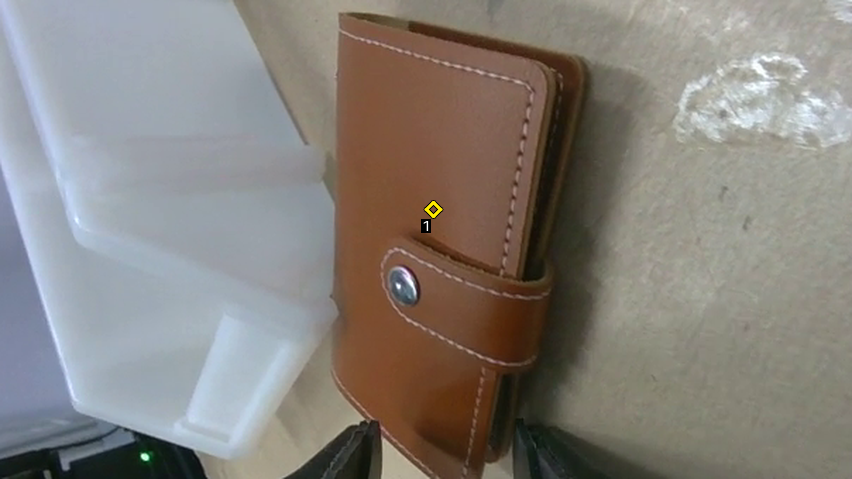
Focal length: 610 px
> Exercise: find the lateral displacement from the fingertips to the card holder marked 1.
left: 0.3 centimeters
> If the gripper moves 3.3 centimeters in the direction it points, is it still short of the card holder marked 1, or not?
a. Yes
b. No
b
